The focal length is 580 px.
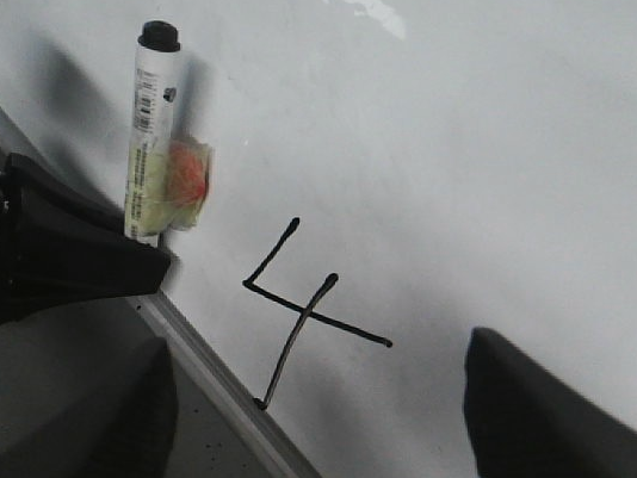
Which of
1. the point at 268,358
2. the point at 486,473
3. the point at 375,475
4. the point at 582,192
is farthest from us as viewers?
the point at 268,358

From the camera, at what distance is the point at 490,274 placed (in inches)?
7.86

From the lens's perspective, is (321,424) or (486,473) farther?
(321,424)

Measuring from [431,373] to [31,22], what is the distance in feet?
0.95

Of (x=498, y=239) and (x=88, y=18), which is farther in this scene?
(x=88, y=18)

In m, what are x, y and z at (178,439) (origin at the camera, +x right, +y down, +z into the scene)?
(-0.065, 0.093, 0.275)

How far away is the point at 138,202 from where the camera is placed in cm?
25.1

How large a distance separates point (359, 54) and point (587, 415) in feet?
0.53

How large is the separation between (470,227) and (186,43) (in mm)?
153

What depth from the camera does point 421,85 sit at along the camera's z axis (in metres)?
0.20

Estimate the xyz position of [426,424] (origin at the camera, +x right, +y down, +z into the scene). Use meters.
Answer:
(0.041, 0.070, 0.224)

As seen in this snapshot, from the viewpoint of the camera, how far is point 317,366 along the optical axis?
25.0 cm

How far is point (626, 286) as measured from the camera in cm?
17.6

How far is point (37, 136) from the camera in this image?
343 millimetres

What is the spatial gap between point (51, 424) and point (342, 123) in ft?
0.54

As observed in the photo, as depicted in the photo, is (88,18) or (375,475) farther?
(88,18)

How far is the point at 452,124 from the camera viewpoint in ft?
0.65

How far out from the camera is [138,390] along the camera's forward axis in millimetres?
93

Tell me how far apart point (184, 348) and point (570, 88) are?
0.677 ft

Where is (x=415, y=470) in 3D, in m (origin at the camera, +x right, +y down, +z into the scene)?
(0.038, 0.089, 0.230)

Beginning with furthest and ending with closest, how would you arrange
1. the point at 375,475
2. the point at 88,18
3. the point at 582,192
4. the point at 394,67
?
the point at 88,18 → the point at 375,475 → the point at 394,67 → the point at 582,192

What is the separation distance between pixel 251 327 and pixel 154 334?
2.40 inches

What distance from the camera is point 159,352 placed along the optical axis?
4.09 inches
